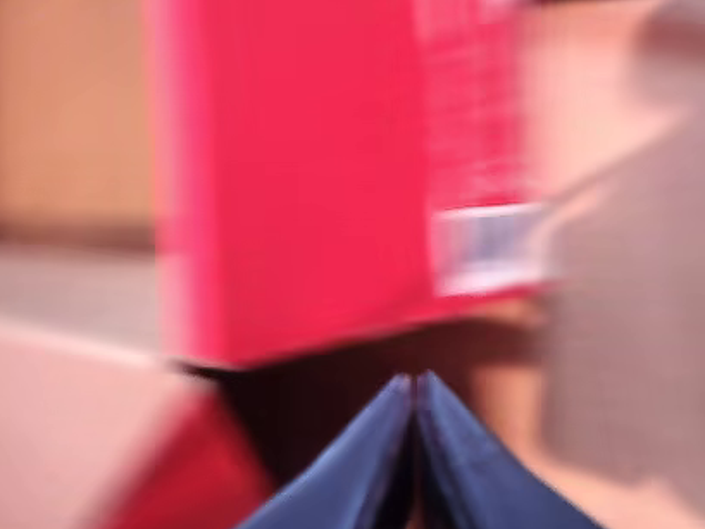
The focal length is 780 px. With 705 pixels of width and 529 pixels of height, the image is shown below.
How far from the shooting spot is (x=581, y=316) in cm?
19.7

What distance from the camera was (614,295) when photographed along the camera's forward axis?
19.0 centimetres

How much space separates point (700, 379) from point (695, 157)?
5.1 centimetres

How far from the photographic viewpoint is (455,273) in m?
0.172

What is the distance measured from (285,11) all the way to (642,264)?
10.6cm

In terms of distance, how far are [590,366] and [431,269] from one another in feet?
0.191

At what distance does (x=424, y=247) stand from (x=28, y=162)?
11.55 inches

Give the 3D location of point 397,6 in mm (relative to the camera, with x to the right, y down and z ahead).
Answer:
(9, -52, 154)

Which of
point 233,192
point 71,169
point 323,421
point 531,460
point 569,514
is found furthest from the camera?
point 71,169

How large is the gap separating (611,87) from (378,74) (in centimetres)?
6.9

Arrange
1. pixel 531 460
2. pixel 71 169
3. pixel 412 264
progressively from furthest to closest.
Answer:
pixel 71 169
pixel 531 460
pixel 412 264

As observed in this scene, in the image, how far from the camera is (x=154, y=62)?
1.065ft

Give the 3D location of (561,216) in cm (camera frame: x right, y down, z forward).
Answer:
(5.4, -1.3, 19.9)

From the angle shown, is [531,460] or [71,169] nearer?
[531,460]

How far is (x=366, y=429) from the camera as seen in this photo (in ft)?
0.361

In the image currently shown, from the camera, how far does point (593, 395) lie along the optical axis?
0.196 meters

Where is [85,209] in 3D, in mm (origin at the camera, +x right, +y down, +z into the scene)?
(-122, -26, 365)

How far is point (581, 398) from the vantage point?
0.650 feet

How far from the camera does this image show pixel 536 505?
0.087m

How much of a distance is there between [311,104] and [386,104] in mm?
20

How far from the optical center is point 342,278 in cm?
14.6

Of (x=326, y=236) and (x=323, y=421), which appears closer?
(x=326, y=236)

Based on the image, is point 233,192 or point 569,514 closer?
point 569,514
